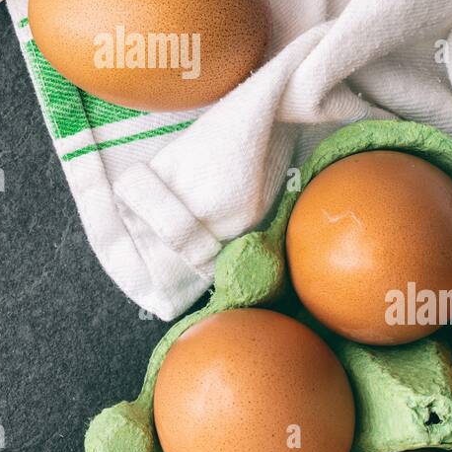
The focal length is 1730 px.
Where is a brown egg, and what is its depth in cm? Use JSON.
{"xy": [149, 18], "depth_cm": 40.2}
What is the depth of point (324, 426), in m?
0.385
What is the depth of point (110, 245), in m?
0.446
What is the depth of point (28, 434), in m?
0.454
